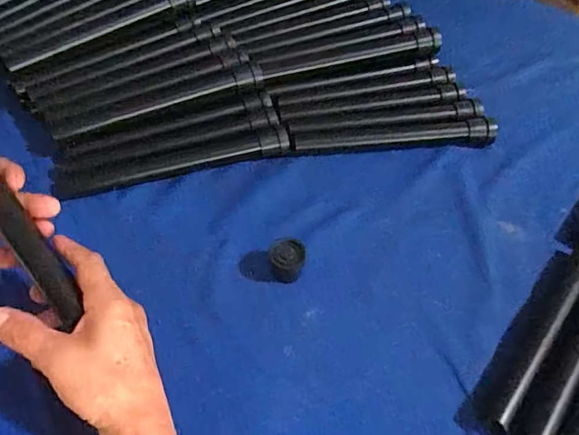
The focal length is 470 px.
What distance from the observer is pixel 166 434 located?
31.4cm

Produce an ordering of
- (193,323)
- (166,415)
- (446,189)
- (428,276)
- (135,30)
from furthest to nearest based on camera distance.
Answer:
(135,30)
(446,189)
(428,276)
(193,323)
(166,415)

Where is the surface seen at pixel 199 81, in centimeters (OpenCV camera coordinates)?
(-10.7, -16.2, 56.8)

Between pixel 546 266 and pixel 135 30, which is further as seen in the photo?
pixel 135 30

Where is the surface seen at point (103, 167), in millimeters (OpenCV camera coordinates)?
(-203, -55, 520)

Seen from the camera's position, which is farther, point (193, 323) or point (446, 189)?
point (446, 189)

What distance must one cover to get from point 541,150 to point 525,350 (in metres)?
0.28

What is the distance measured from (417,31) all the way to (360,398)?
1.583 ft

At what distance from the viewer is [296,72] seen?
24.04 inches

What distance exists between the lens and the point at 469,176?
549 millimetres

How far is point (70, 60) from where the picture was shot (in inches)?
22.35

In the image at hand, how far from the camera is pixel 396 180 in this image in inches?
21.21

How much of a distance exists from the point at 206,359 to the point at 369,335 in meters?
0.15

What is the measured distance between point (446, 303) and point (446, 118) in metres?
0.24

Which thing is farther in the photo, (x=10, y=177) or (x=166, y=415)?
(x=10, y=177)

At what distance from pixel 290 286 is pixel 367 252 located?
0.299ft

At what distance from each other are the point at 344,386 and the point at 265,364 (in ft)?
0.23

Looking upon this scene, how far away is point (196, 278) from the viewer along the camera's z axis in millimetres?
455

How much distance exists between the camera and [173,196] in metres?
0.51

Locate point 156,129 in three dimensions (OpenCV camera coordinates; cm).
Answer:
(-15.4, -10.1, 54.9)

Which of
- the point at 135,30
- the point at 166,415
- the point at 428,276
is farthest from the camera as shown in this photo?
the point at 135,30

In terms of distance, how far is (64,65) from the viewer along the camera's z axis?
0.56 m

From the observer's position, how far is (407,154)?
56.3cm
